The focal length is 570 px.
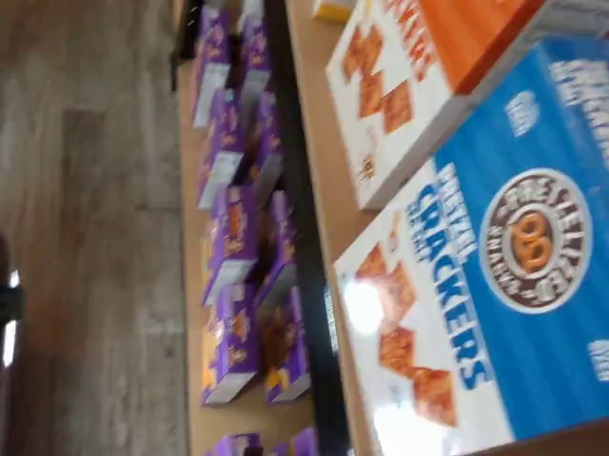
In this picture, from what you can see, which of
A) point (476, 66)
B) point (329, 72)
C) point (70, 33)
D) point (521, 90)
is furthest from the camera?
point (70, 33)

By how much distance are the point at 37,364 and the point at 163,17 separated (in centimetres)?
91.9

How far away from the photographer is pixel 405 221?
31.5 centimetres

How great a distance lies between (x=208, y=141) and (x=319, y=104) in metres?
0.632

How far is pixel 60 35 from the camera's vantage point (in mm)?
1341

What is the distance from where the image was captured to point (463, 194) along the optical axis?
269 millimetres

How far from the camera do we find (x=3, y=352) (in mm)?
671

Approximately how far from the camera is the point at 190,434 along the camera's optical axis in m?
0.952

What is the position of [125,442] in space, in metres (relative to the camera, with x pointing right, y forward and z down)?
(-0.317, 0.976, 0.345)

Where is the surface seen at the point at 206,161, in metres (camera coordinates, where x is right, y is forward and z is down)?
(-0.201, 1.083, -0.144)

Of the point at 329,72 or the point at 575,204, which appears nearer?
the point at 575,204

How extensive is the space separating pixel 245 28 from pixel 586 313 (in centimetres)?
109.4

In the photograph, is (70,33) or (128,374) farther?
(70,33)

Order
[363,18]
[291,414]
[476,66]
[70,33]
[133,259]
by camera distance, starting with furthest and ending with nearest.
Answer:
[70,33], [133,259], [291,414], [363,18], [476,66]

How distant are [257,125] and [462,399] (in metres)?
0.907

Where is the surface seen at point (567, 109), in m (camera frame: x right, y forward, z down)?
(0.096, 0.218, -0.049)

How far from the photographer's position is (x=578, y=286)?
0.208 m

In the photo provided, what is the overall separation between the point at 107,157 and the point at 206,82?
11.43 inches

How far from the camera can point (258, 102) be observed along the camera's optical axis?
1.141m

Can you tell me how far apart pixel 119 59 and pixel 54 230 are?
0.481 meters

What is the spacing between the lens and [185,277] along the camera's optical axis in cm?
110.6

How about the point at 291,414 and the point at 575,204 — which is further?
the point at 291,414

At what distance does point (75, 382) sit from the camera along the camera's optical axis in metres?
0.995
